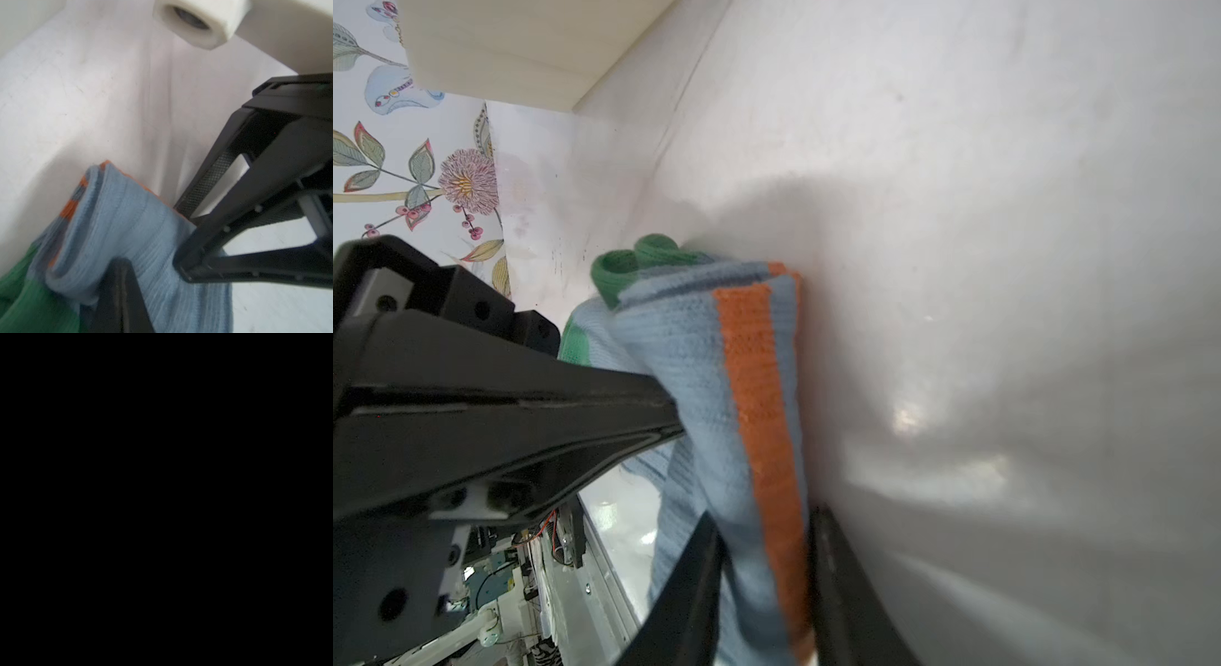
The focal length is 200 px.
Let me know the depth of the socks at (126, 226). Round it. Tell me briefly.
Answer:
Maybe 9 cm.
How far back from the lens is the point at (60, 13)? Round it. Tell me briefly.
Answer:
I'd estimate 12 cm.
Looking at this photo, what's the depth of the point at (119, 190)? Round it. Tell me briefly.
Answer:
I'd estimate 9 cm.
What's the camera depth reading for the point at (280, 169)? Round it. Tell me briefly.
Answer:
It's about 8 cm away.
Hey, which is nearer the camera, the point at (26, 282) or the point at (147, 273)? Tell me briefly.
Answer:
It's the point at (26, 282).
